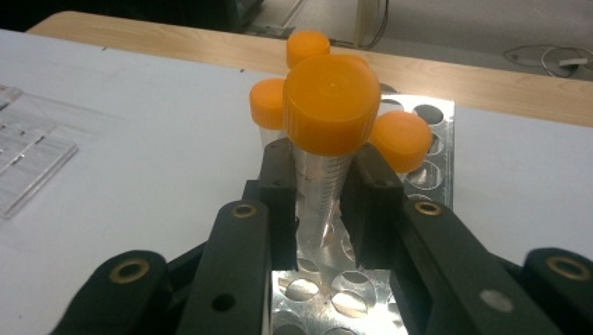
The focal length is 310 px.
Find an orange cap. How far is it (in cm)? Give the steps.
Position in the image: (332, 91)
Edges: (332, 56), (332, 155)
Size in the image = 155 − 56 = 99 px
Physical size ≈ 2.2 cm
Distance from the camera = focal length × physical size / size in the image = 310 × 2.2 / 99 = 6.9 cm
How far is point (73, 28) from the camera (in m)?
0.474
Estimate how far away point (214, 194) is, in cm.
24.9
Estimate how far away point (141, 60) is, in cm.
37.4
